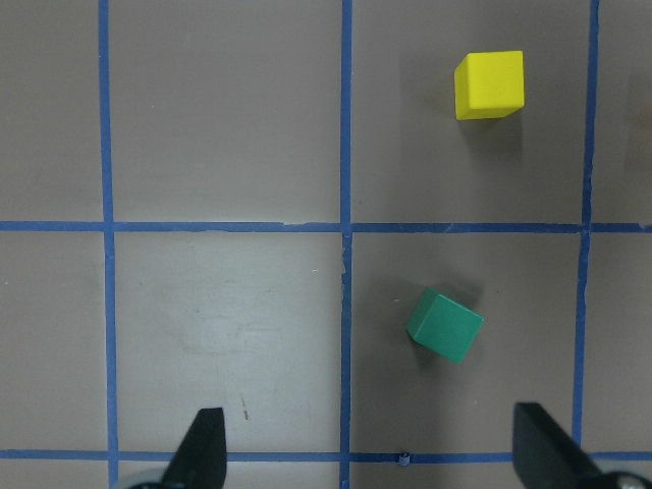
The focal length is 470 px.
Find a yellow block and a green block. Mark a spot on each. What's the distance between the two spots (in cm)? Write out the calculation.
Yellow block: pixel (489, 85), depth ≈ 41.8 cm
Green block: pixel (444, 324), depth ≈ 42.9 cm
Offset across the image ≈ 21.7 cm
Depth offset = 42.9 - 41.8 = 1.1 cm
Straight-line distance = sqrt(offset across the image^2 + depth offset^2) = sqrt(21.7^2 + 1.1^2) = 21.7 cm
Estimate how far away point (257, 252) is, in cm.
47.5
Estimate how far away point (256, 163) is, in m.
0.470
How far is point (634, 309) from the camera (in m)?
0.481
